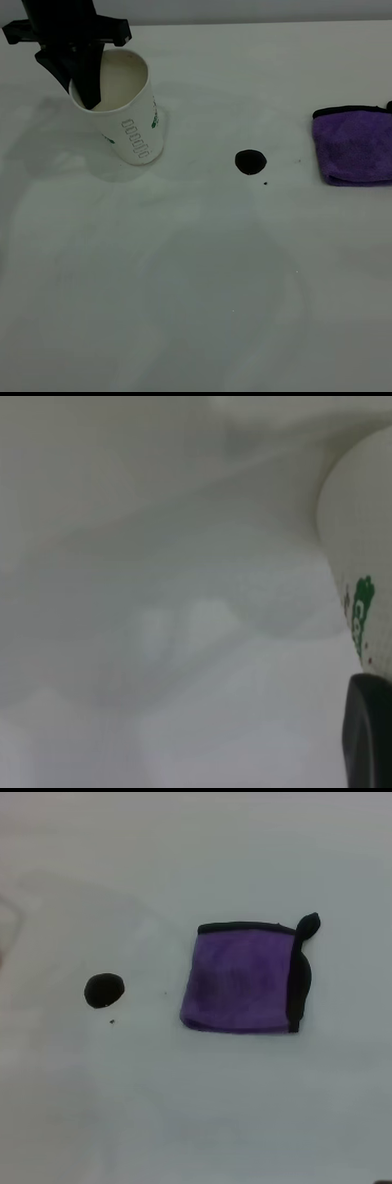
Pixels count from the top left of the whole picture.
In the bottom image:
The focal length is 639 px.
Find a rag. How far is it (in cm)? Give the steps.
Pixel: (239, 981)
Opposite edges: (192, 960), (310, 980)
Apparent span = √((310 - 192)² + (980 - 960)²) = 120 px
Actual span ≈ 11.4 cm
Depth = focal length · actual span / apparent span = 639 · 11.4 / 120 = 60.7 cm
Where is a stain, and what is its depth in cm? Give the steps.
Pixel: (105, 990)
Opposite edges: (84, 991), (124, 991)
Apparent span = 124 - 84 = 40 px
Actual span ≈ 3.8 cm
Depth = focal length · actual span / apparent span = 639 · 3.8 / 40 = 60.7 cm
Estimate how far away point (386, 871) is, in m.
0.671
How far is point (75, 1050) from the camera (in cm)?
57.6
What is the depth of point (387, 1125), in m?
0.517
